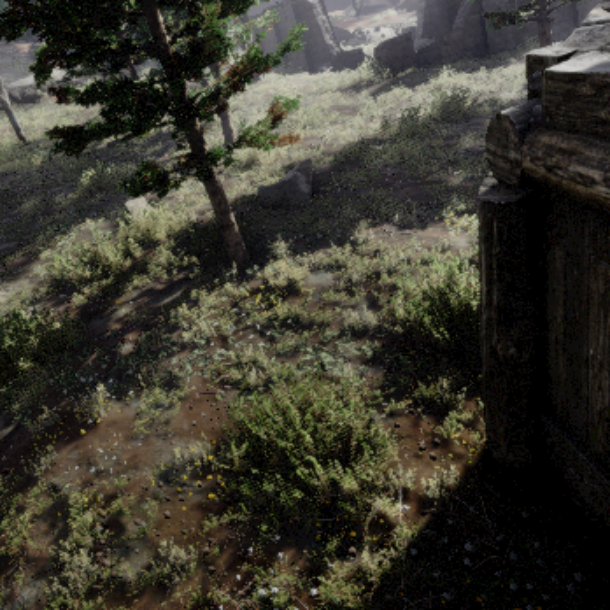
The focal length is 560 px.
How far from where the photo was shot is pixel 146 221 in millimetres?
11981

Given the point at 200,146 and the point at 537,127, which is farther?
the point at 200,146

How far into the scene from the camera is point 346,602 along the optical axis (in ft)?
15.6

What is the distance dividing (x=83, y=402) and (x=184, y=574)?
3023 mm

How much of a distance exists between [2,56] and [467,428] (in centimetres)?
7202

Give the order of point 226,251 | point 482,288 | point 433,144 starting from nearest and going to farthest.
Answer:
point 482,288 → point 226,251 → point 433,144

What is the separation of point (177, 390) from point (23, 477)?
2.07 m

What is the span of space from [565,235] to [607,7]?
1.46m

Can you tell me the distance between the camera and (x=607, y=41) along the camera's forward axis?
382cm

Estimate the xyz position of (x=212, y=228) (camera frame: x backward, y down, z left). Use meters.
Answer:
(-11.00, -1.54, 1.89)

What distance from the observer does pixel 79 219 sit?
525 inches

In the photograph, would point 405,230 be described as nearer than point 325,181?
Yes

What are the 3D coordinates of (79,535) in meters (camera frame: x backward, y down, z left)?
(-5.48, 2.28, 2.26)

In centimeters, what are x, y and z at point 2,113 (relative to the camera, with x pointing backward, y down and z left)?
(-3970, -1507, 2377)

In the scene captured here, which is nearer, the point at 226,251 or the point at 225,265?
the point at 225,265

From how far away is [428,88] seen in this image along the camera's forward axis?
2181 centimetres

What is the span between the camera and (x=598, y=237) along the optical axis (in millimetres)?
3903

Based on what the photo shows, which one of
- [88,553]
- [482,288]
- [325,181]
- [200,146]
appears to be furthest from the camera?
[325,181]

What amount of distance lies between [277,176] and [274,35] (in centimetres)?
2570

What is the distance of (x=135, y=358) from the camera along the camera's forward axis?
790 cm

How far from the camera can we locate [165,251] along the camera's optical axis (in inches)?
427

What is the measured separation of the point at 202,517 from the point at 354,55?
92.8 ft

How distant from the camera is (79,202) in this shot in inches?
600
